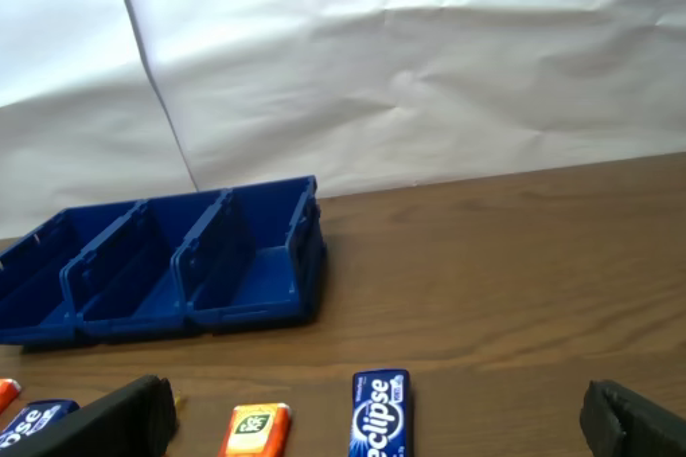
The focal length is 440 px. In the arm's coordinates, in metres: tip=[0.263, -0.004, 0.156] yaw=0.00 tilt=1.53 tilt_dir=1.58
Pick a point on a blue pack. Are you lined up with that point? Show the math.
Blue pack: pixel (379, 429)
Going straight down, the gripper lands: below the picture
Error right in the picture ≈ -0.026 m
Error up in the picture ≈ 0.093 m
Picture right, in the arm's axes = (cos(yaw), sin(yaw)) = (cos(0.00), sin(0.00)) = (1.000, 0.000)
Picture up, in the arm's axes = (-sin(yaw), cos(yaw)) = (0.000, 1.000)
Move = error right × picture right + error up × picture up = -0.026 × (1.000, 0.000) + 0.093 × (0.000, 1.000) = (-0.026, 0.093) m
Goal = tip + move = (0.263, -0.004) + (-0.026, 0.093) = (0.237, 0.089) m
Distance to move = √((-0.026)² + 0.093²) = 0.097 m
Lined up (within 0.02 m)? 0.097 ≥ 0.02, so no
